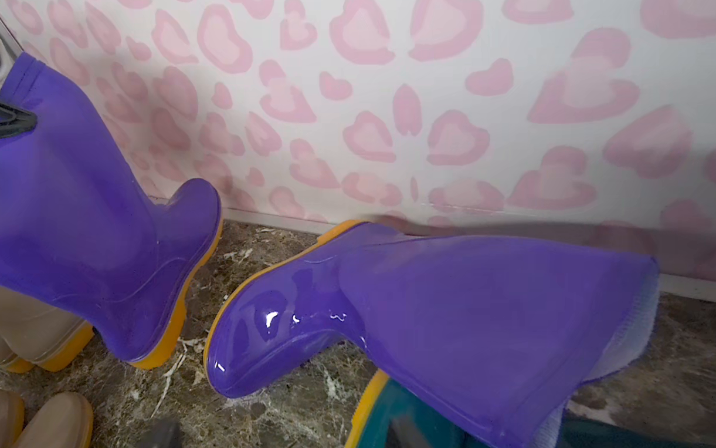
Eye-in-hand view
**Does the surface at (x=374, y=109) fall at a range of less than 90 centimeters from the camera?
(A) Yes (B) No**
(A)

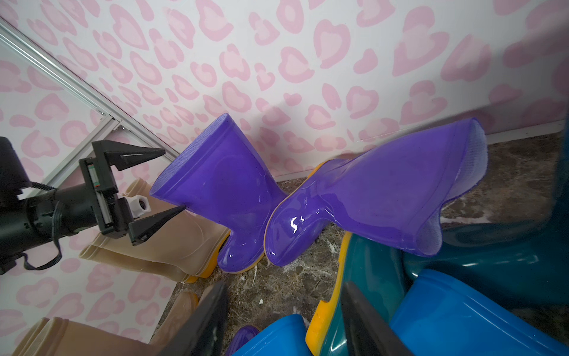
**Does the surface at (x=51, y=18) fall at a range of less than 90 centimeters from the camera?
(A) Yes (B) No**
(A)

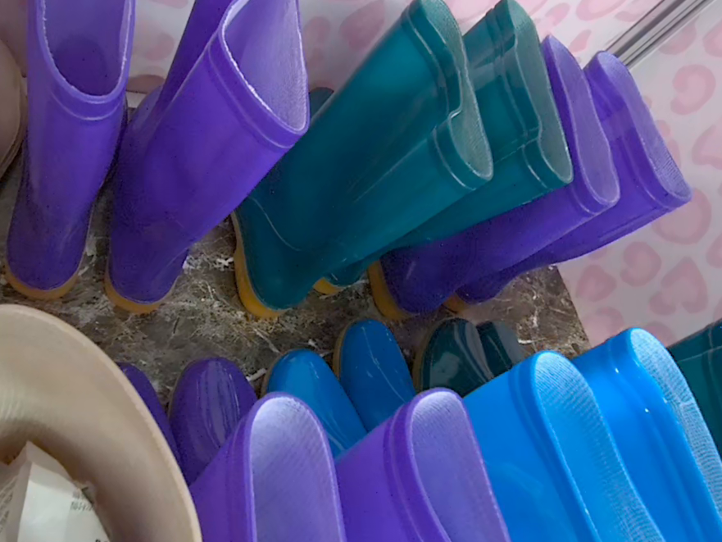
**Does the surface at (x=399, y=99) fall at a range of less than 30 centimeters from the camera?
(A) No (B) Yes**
(A)

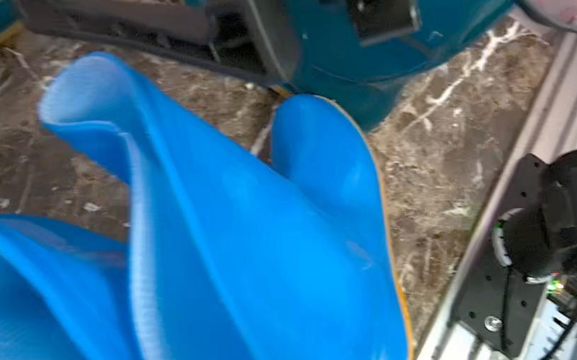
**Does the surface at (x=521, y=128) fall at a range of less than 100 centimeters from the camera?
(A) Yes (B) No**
(A)

